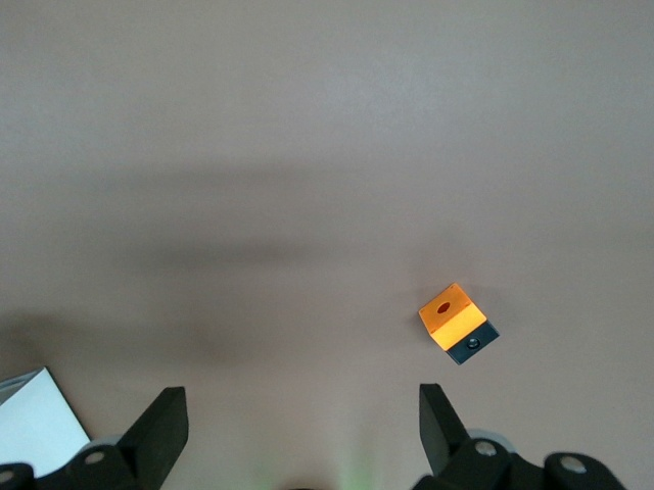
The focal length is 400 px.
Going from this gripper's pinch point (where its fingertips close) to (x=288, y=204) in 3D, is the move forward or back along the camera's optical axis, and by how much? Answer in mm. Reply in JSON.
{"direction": "forward", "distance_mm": 386}

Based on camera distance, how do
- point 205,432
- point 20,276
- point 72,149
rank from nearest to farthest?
point 72,149 < point 20,276 < point 205,432

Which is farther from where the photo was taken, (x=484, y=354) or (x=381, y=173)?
(x=484, y=354)

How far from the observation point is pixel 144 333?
606 mm

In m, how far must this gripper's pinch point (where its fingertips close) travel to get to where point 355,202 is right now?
0.407

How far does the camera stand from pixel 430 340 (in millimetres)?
613

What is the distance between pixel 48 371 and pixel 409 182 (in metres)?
0.627

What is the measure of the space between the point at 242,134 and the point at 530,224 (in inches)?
16.52

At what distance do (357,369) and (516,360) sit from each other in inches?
9.99

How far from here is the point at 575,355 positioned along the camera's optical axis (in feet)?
2.040

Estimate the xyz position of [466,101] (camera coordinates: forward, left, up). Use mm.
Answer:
(512, -178, 189)

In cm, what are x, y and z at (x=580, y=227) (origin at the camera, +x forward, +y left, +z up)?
(56.1, -36.0, 2.8)

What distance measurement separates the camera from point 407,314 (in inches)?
23.62

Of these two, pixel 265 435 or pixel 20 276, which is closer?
pixel 20 276

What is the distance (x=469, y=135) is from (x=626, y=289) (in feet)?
1.126

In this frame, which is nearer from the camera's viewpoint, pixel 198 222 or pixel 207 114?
pixel 207 114

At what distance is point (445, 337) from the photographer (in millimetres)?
528

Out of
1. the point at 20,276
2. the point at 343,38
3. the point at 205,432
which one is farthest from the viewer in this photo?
the point at 205,432

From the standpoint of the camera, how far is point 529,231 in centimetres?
56.2

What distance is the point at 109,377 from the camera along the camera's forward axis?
2.061 ft

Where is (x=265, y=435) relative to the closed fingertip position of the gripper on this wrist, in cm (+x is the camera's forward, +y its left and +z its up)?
(50.1, 9.8, -26.0)

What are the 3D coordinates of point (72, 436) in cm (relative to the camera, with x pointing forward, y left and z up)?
(61.8, 40.6, -30.0)

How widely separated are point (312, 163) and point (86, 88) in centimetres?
30.6

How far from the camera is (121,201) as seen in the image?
54.8 cm

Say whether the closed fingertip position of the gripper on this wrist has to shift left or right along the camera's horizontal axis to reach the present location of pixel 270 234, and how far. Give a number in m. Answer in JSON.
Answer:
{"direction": "left", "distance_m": 0.073}

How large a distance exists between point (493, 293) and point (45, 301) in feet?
2.207

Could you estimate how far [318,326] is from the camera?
605mm
